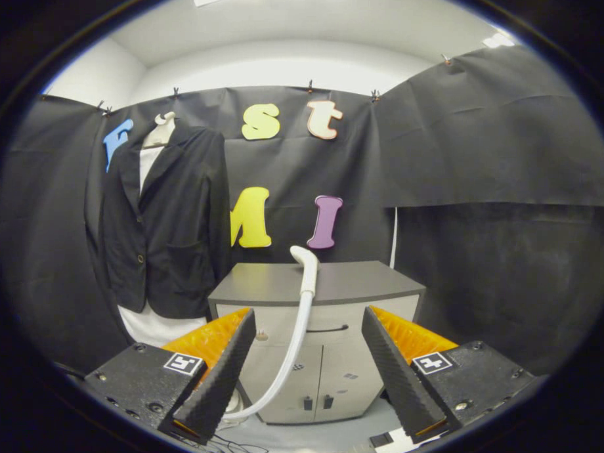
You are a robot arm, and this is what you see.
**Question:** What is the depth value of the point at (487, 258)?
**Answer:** Depth: 502 mm.

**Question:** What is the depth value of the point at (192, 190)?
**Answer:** Depth: 492 mm.

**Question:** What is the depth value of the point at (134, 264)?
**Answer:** Depth: 452 mm.

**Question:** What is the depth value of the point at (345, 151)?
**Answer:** Depth: 1008 mm.

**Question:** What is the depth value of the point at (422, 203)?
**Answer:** Depth: 752 mm.

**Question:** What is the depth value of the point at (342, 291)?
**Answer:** Depth: 490 mm.

